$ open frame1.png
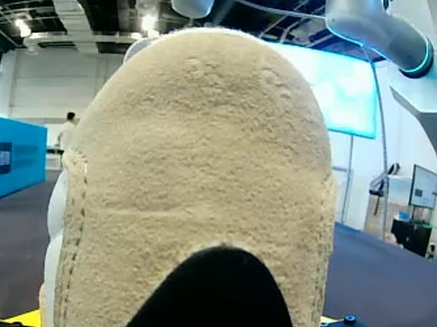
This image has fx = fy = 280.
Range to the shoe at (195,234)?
About 4.9 centimetres.
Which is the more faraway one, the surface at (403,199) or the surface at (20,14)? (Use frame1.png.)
The surface at (20,14), it's more distant.
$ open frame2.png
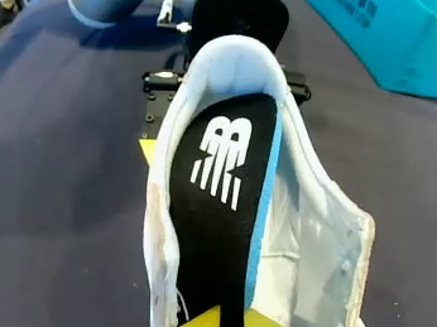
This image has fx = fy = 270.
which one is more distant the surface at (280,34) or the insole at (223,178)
The surface at (280,34) is further.
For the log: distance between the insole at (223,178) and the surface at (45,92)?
I get 28.6 centimetres.
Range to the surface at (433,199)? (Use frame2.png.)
Its depth is about 21.9 centimetres.
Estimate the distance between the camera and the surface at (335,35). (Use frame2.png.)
Around 36.9 centimetres.
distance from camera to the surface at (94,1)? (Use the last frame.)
Somewhere near 25.7 centimetres.
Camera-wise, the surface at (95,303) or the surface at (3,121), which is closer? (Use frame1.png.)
That's the surface at (95,303).
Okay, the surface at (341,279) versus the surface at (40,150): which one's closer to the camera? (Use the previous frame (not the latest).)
The surface at (341,279), by the look of it.
